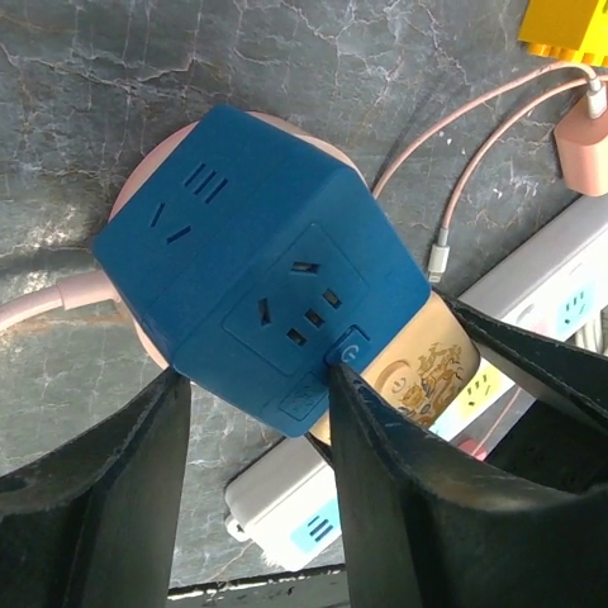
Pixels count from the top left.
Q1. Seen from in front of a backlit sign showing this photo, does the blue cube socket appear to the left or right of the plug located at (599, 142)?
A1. left

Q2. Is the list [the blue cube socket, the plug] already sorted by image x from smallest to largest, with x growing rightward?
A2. yes

